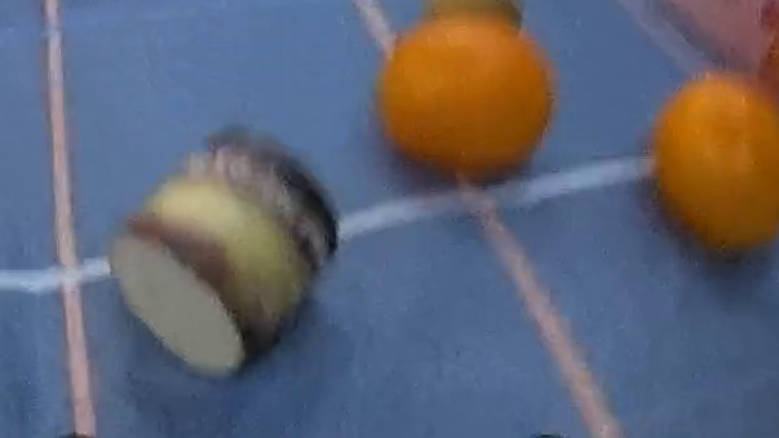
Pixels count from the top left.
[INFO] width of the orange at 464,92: 3.8 centimetres.
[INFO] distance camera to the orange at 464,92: 16.3 centimetres.
